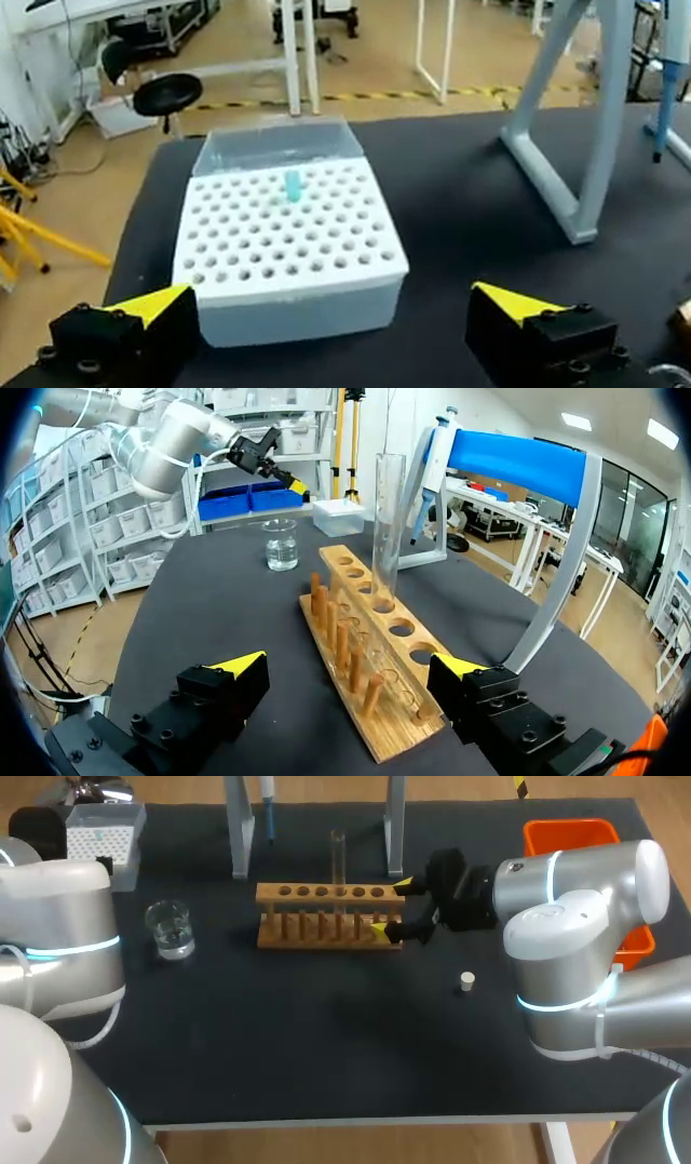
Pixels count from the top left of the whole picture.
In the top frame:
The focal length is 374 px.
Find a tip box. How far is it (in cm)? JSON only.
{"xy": [285, 241], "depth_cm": 21.1}
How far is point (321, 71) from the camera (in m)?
2.416
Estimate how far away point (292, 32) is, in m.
1.696
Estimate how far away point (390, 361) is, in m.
0.207
